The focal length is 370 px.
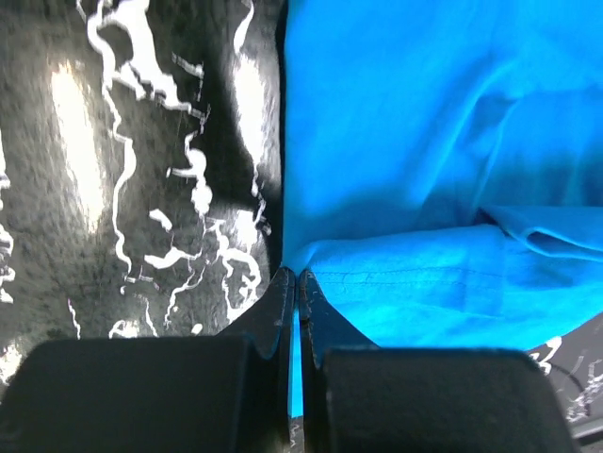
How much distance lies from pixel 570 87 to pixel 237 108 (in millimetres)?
155

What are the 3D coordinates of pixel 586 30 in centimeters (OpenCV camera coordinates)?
(12.2, -8.6, 15.7)

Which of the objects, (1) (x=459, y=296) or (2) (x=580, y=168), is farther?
(2) (x=580, y=168)

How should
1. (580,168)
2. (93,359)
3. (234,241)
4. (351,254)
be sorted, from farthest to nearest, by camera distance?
(580,168)
(234,241)
(351,254)
(93,359)

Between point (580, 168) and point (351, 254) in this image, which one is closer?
point (351, 254)

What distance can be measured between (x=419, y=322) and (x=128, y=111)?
162mm

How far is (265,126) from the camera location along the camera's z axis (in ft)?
0.49

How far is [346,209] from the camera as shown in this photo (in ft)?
0.56

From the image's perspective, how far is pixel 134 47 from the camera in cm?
12.3

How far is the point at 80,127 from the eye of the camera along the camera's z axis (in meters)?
0.13

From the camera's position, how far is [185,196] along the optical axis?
155 mm

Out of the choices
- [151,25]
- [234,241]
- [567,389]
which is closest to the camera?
[151,25]

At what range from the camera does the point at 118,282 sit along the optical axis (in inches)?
6.56

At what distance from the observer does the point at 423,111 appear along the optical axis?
0.16 meters

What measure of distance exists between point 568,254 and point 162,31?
0.639ft

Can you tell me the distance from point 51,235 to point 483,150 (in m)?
0.19

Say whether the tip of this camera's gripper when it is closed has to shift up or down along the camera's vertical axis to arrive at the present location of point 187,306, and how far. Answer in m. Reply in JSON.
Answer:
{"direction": "down", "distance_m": 0.019}

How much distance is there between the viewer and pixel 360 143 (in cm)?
15.7

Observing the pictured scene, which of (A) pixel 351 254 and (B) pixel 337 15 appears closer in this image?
(B) pixel 337 15

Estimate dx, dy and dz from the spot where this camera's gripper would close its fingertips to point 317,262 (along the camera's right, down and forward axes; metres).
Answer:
(0.008, -0.006, 0.002)

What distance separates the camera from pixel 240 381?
0.115 feet

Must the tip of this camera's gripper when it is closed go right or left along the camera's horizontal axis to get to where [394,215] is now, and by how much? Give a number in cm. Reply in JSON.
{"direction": "right", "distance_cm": 4.6}

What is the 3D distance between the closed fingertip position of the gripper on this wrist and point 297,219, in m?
0.03

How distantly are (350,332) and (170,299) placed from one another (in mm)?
123

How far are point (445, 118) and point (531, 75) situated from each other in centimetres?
4.3

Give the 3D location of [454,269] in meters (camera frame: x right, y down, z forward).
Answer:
(0.069, 0.018, 0.166)

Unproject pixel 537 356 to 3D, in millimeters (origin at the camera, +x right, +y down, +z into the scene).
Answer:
(213, 114, 330)
